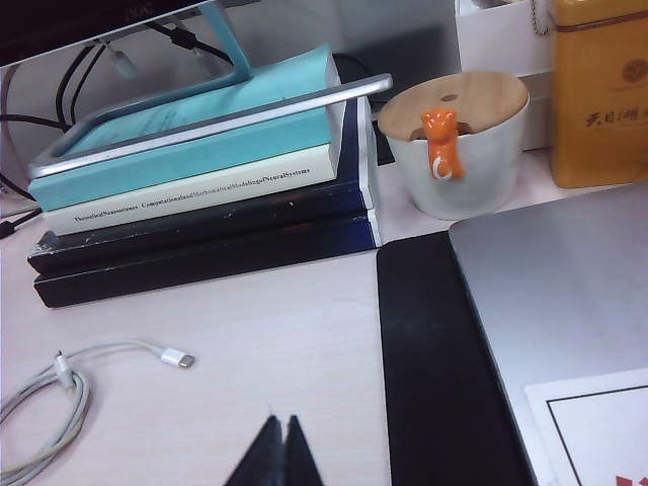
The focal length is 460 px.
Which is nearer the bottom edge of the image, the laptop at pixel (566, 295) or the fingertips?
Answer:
The fingertips are nearer the bottom of the image than the laptop at pixel (566, 295).
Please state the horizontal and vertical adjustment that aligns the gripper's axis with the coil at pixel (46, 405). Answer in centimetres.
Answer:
The alignment correction needed for the coil at pixel (46, 405) in gripper coordinates is 17.9 centimetres to the left and 16.7 centimetres down.
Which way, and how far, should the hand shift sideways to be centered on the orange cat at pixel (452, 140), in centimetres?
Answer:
That's 8.1 centimetres to the right.
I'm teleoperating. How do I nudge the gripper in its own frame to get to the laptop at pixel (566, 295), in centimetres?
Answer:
The gripper should go 12.6 centimetres to the right, 6.4 centimetres down and 12.6 centimetres forward.
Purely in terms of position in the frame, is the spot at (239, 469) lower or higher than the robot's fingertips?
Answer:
In the frame, the spot at (239, 469) appears lower than the robot's fingertips.
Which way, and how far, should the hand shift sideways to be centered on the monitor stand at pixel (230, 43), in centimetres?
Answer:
That's 8.9 centimetres to the left.
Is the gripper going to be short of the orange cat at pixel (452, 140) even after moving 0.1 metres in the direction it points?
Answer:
Yes
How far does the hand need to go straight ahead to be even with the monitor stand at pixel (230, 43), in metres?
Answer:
The monitor stand at pixel (230, 43): 0.388 metres.
